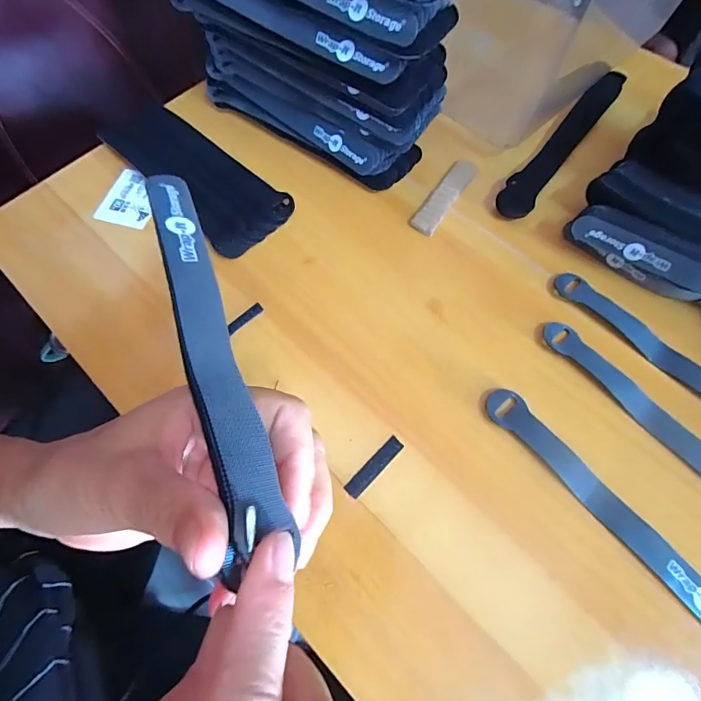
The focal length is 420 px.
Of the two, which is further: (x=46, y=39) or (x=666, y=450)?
(x=46, y=39)

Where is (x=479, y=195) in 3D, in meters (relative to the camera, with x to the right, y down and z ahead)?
(0.111, -0.134, 0.359)

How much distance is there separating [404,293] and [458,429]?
111 millimetres

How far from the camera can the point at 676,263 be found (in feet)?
0.958

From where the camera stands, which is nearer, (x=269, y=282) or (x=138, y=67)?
(x=269, y=282)

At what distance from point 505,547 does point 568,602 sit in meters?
0.042

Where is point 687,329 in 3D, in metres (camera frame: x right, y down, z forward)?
(0.247, -0.015, 0.306)

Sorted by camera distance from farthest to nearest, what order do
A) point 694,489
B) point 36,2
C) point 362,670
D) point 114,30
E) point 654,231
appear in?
point 114,30, point 36,2, point 654,231, point 694,489, point 362,670

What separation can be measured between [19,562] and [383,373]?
0.280 meters

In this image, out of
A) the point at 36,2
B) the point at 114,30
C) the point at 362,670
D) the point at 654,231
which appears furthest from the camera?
the point at 114,30

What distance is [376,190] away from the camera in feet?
1.200

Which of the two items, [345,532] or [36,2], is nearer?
[345,532]

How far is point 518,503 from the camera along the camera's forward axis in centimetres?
26.1

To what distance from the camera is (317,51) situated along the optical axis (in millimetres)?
299

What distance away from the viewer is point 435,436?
0.278 metres

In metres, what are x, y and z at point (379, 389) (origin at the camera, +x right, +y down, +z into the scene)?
(0.020, 0.027, 0.292)

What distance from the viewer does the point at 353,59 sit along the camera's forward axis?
0.287 m

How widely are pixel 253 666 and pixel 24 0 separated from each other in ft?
2.007

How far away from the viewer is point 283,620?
113 mm

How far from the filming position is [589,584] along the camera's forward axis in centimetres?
24.2

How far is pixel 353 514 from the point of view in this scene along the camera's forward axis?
0.261m

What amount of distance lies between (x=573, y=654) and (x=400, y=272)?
10.37 inches

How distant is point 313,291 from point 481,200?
0.546 feet
